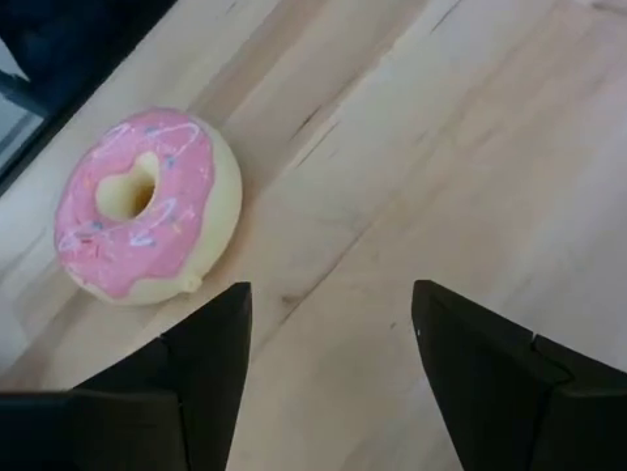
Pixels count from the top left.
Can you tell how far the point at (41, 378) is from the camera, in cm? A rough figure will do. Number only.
20
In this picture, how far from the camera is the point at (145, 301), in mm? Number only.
174
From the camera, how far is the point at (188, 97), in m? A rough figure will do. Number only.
0.23
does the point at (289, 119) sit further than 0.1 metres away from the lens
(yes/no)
Yes
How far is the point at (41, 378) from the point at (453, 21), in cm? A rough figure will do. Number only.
25
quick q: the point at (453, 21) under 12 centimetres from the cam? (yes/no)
No
